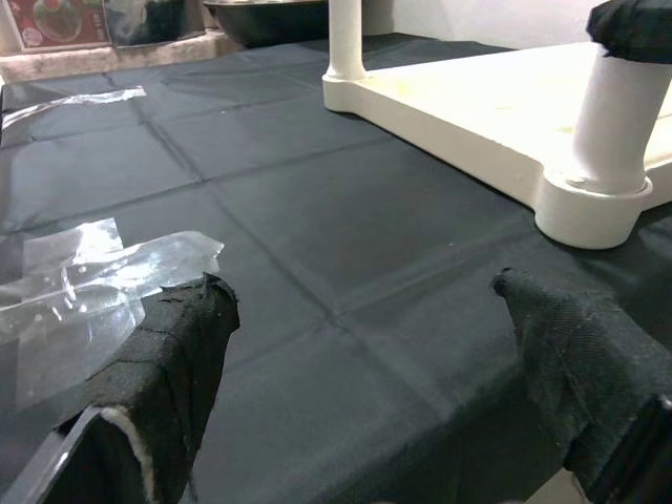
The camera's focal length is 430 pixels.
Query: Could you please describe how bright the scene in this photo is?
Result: Fairly bright and clear
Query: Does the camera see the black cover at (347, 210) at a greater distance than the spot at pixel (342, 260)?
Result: yep
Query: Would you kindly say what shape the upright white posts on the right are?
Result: The white posts are cylindrical.
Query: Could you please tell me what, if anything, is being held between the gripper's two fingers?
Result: Nothing is being held between the gripper's fingers.
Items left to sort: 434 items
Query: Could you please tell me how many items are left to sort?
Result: There are 434 items left to sort.
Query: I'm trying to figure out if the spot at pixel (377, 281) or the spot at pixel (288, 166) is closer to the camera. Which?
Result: spot at pixel (377, 281)
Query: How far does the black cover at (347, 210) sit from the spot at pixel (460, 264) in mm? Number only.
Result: 94
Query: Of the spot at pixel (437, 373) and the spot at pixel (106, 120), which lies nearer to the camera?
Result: spot at pixel (437, 373)
